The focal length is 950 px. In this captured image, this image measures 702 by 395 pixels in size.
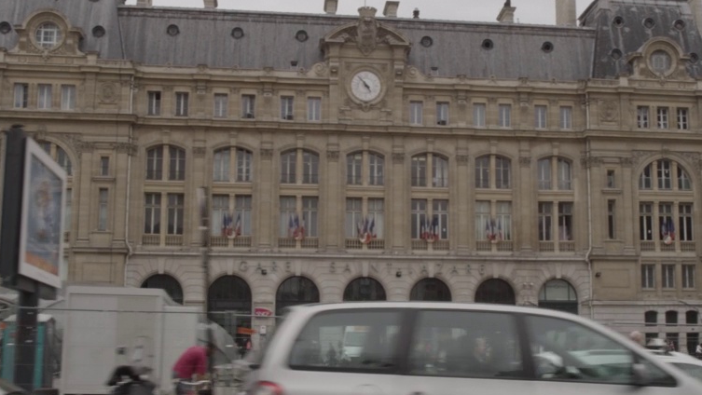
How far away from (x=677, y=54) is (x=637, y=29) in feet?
11.1

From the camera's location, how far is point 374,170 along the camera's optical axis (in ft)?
175

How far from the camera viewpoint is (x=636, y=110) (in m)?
54.4

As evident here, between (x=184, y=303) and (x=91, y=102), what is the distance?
466 inches

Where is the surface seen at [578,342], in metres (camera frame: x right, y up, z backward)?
(2.05, -1.31, -8.41)

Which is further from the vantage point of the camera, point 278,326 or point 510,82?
point 510,82

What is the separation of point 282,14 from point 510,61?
1379 centimetres

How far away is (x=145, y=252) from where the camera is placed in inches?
2007

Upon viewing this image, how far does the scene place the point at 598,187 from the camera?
52956 mm

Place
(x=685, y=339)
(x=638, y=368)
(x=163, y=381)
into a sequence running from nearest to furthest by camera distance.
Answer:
1. (x=638, y=368)
2. (x=163, y=381)
3. (x=685, y=339)

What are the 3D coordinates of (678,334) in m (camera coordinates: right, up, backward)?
(18.00, -7.55, -50.99)

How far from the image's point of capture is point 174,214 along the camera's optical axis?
52.0m

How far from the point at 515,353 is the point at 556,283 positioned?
4550cm

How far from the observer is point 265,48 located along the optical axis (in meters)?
55.6

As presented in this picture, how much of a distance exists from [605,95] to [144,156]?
1034 inches

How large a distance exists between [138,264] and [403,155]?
1557 centimetres

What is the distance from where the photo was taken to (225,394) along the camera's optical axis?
15.1 meters

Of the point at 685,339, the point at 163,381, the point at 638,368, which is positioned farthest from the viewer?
the point at 685,339

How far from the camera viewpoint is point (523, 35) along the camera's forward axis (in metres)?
57.4

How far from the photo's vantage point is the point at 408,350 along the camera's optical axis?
26.8 ft

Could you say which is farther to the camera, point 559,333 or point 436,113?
point 436,113

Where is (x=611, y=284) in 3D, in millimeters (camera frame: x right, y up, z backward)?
(14447, -4829, -51773)

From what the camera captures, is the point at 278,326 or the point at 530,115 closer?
the point at 278,326
